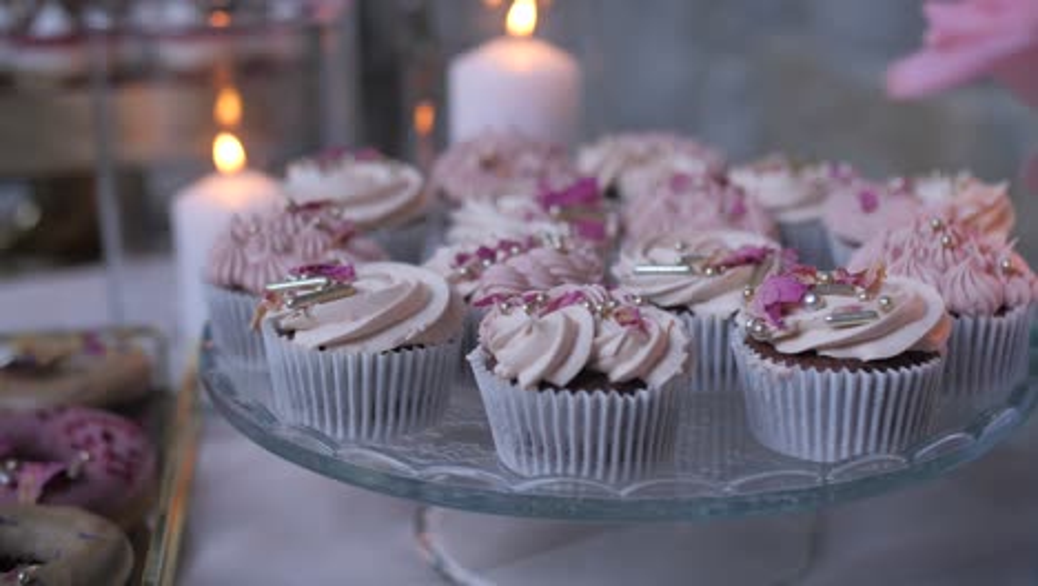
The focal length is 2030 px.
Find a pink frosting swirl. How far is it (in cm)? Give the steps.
Pixel: (848, 316)
Edges: (746, 311), (950, 322)
Size in pixels = sqrt((950 - 746)^2 + (322 - 311)^2) = 204 px
Physical size: about 6.9 cm
Depth = focal length * physical size / size in pixels = 2030 * 6.9 / 204 = 68.7 cm
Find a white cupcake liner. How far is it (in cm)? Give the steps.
Pixel: (579, 427)
Edges: (486, 413), (675, 438)
Size in pixels = sqrt((675 - 486)^2 + (438 - 413)^2) = 191 px
Physical size: about 6.3 cm
Depth = focal length * physical size / size in pixels = 2030 * 6.3 / 191 = 67.0 cm
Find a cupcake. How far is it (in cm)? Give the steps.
Pixel: (582, 385)
Edges: (471, 354), (677, 411)
Size in pixels = sqrt((677 - 471)^2 + (411 - 354)^2) = 214 px
Physical size: about 7.1 cm
Depth = focal length * physical size / size in pixels = 2030 * 7.1 / 214 = 67.4 cm
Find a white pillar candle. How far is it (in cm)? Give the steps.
Pixel: (211, 223)
Edges: (178, 331), (240, 145)
Size in pixels = sqrt((240 - 178)^2 + (331 - 145)^2) = 196 px
Physical size: about 8.9 cm
Depth = focal length * physical size / size in pixels = 2030 * 8.9 / 196 = 92.2 cm
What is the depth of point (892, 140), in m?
1.232
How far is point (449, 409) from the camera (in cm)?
73.0
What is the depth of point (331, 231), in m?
0.799
